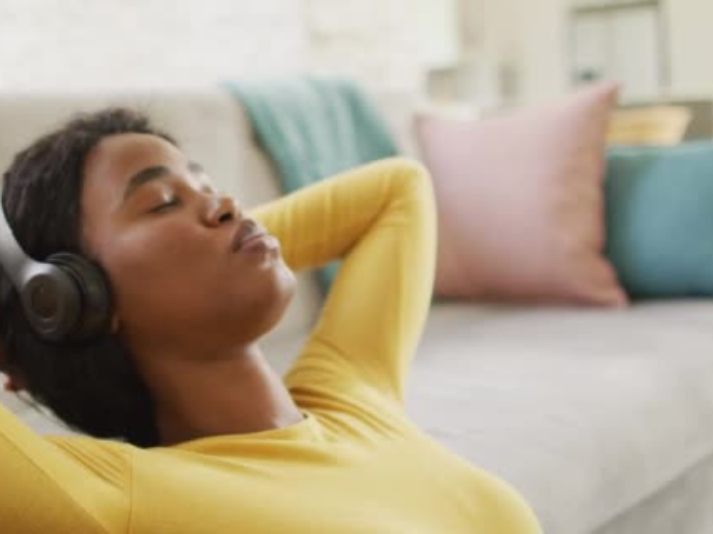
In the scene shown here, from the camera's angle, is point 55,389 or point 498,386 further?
point 498,386

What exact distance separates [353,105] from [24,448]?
1.59 metres

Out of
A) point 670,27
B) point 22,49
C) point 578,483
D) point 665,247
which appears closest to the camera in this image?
point 578,483

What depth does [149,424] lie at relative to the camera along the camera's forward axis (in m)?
1.04

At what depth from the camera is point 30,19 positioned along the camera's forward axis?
3441 millimetres

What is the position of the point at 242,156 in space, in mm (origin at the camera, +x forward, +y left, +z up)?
(2082, 209, 204)

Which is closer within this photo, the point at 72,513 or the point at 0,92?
the point at 72,513

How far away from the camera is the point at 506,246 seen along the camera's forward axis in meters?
2.25

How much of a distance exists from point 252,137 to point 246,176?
107 mm

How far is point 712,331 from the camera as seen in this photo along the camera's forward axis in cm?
197

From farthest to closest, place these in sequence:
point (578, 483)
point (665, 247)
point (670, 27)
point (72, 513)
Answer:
point (670, 27), point (665, 247), point (578, 483), point (72, 513)

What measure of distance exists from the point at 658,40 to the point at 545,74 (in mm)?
695

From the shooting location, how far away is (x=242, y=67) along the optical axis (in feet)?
12.7

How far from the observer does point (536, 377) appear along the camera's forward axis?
5.41 feet

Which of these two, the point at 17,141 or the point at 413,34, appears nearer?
the point at 17,141

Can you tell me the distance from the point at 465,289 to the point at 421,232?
3.26 feet

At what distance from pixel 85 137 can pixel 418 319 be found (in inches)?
17.1

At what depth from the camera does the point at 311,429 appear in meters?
1.01

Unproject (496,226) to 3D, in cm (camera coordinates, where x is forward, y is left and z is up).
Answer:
(225, -27, 8)

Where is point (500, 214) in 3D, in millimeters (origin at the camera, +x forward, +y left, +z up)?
(2250, -281, 103)

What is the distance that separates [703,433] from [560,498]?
1.65 ft

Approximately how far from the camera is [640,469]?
59.9 inches

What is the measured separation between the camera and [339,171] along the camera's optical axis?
85.9 inches
